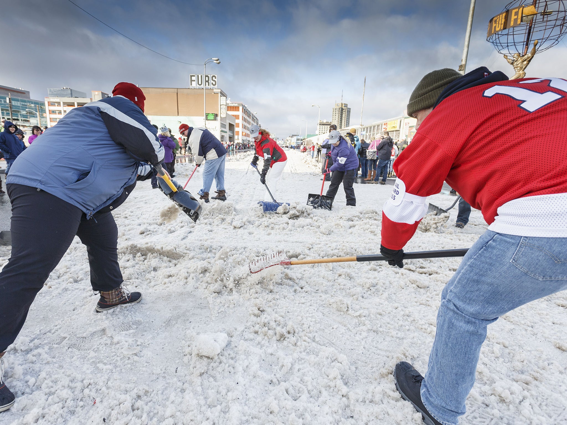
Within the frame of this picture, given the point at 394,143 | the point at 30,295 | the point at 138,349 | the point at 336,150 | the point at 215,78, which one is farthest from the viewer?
the point at 215,78

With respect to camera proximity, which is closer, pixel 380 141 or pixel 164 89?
pixel 380 141

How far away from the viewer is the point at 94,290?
2.07 meters

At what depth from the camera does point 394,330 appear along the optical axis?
1.96 meters

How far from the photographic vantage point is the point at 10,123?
6.82 m

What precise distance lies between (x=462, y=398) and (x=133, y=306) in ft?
7.29

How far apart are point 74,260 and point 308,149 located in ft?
101

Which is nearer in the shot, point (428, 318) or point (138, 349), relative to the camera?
point (138, 349)

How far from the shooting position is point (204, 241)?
11.4 ft

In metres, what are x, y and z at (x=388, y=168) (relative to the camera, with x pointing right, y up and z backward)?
(4.29, 1.78, -10.96)

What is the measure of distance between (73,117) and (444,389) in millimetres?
2352

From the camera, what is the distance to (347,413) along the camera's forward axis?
136 cm

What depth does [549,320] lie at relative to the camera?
211 cm

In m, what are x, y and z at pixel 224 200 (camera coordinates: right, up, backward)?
(-1.28, 0.26, -5.87)

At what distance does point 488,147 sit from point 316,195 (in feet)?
15.1

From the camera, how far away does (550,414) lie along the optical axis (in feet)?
4.50

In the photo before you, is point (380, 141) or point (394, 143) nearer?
point (380, 141)

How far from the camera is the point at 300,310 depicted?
2158mm

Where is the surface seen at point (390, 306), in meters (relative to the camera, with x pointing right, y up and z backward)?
(0.89, -0.79, -2.24)

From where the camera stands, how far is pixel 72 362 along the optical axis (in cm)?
159

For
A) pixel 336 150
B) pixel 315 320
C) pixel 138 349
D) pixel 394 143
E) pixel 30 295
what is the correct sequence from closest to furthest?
pixel 30 295
pixel 138 349
pixel 315 320
pixel 336 150
pixel 394 143

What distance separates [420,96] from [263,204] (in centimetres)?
356

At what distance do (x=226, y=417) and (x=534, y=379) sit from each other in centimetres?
177
